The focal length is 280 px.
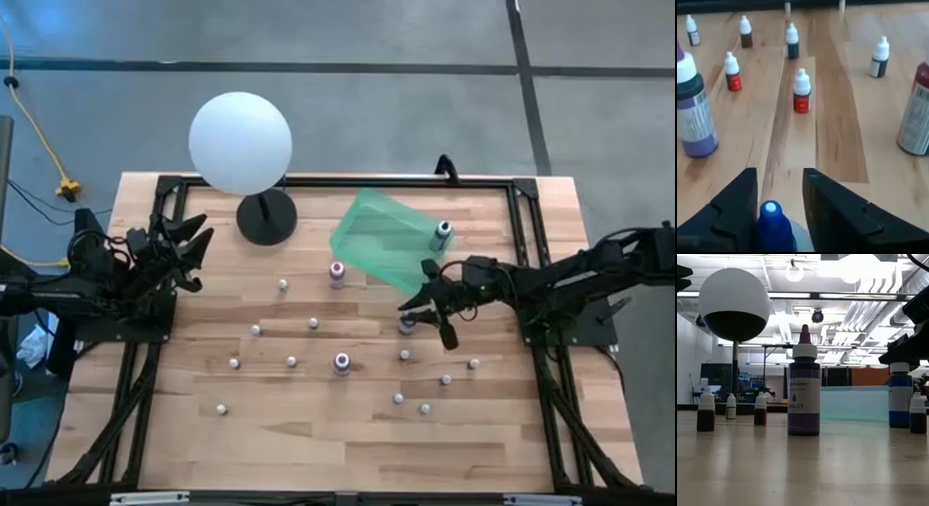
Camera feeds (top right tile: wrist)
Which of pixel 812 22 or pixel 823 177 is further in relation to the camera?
pixel 812 22

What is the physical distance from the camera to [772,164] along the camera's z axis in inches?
9.99

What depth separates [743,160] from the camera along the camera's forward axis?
0.26m

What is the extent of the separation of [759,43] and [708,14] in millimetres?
205

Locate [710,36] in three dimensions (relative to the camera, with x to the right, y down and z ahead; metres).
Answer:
(-0.166, -0.162, 0.484)

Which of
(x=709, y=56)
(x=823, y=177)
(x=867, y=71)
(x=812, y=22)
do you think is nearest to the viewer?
(x=823, y=177)

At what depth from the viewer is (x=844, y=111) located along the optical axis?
31.5 cm

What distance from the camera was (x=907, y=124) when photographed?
254 millimetres

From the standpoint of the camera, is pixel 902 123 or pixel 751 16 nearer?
pixel 902 123

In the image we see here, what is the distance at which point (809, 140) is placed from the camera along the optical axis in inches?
10.94

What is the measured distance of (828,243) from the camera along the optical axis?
0.263 ft

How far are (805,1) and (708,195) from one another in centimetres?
46.5

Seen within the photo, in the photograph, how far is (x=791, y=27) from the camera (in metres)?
0.39

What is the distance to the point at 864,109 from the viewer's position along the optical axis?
31.8cm

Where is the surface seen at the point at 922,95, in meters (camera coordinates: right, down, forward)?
(0.089, -0.023, 0.229)

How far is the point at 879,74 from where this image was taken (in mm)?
365

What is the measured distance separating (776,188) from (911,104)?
0.13m

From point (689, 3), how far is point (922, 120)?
0.55 meters

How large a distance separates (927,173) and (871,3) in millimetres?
432

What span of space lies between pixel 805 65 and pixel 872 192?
219 mm

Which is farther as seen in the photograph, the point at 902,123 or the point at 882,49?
the point at 882,49

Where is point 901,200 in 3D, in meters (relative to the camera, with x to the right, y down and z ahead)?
(0.074, 0.058, 0.228)

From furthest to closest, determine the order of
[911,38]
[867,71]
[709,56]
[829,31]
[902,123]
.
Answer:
[829,31]
[911,38]
[709,56]
[867,71]
[902,123]
